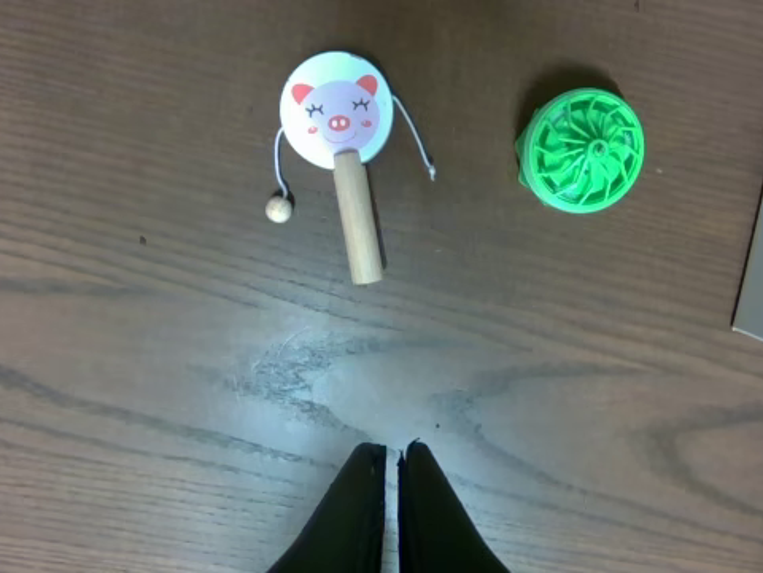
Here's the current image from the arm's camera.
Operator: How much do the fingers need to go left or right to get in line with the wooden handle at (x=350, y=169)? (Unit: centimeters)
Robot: The left/right displacement of the wooden handle at (x=350, y=169) relative to the tool tip is 1.4 cm left.
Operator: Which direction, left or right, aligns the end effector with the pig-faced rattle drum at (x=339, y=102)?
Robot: Measured against the claw, the pig-faced rattle drum at (x=339, y=102) lies left.
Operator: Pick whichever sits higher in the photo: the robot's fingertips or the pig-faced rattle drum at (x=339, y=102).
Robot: The pig-faced rattle drum at (x=339, y=102) is higher in the photo.
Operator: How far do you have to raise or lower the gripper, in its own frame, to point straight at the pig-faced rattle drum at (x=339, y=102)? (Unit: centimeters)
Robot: The up/down offset of the pig-faced rattle drum at (x=339, y=102) from the tool axis, in the end effector's frame, is 4.5 cm up.
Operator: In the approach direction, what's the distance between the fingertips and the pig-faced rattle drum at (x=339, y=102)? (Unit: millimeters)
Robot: The approach depth from the fingertips to the pig-faced rattle drum at (x=339, y=102) is about 167 mm.
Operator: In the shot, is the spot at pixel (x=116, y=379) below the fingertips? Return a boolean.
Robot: False.
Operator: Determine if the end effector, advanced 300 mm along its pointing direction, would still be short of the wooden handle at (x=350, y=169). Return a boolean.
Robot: False
